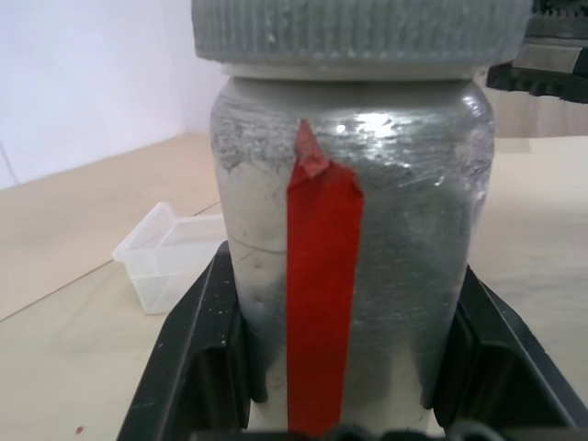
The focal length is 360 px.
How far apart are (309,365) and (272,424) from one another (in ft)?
0.078

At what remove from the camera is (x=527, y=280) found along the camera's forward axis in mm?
220

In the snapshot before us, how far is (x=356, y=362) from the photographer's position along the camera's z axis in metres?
0.060

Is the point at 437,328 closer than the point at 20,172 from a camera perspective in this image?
Yes

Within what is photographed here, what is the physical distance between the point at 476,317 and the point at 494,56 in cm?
4.2

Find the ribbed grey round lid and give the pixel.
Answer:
(360, 32)

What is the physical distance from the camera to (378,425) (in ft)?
0.223

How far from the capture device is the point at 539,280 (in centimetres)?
21.9

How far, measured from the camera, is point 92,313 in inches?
9.25

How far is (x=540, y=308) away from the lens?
19.7 centimetres

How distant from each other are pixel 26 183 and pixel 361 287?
2.191 ft

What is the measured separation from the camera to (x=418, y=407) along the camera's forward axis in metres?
0.069

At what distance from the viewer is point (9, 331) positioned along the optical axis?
223mm

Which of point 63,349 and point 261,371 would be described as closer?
point 261,371

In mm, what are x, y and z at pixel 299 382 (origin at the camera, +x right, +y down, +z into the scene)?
(1, 28, 62)

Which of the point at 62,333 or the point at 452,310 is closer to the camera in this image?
the point at 452,310

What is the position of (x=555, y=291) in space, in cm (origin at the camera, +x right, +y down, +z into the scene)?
(15.2, 4.1, 20.8)
